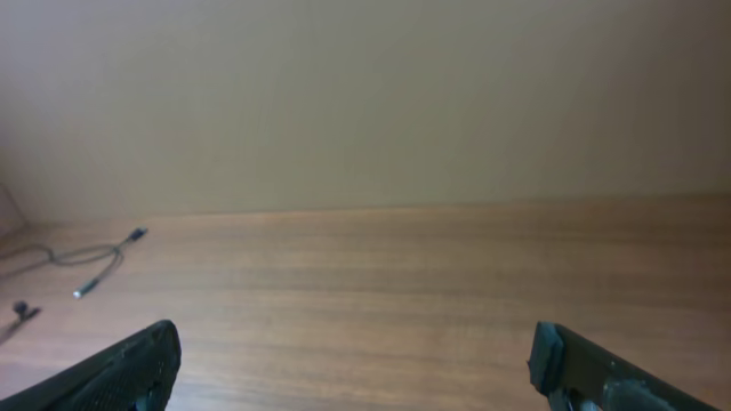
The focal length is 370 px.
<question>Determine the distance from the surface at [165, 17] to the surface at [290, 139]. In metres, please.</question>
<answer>0.277 metres</answer>
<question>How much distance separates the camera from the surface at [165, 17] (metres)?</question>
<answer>0.596 metres</answer>
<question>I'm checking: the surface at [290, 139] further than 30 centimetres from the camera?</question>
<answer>yes</answer>
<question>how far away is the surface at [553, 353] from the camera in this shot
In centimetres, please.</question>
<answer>8.8 centimetres</answer>
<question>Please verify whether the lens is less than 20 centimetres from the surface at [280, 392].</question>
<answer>no</answer>
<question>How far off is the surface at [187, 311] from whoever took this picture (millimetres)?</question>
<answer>510 millimetres</answer>
